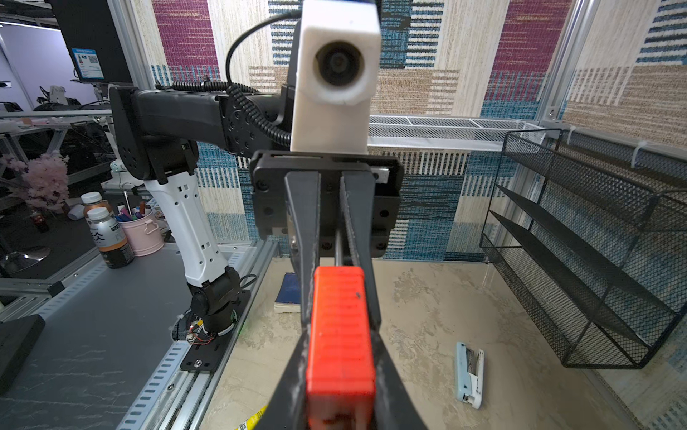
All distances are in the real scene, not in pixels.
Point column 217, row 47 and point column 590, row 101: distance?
About 84.9 cm
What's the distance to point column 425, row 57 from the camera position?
About 58.3 cm
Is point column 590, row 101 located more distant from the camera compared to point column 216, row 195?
No
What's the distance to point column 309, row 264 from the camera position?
About 11.3 cm
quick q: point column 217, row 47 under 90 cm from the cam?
Yes
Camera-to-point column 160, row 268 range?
About 70.3 cm
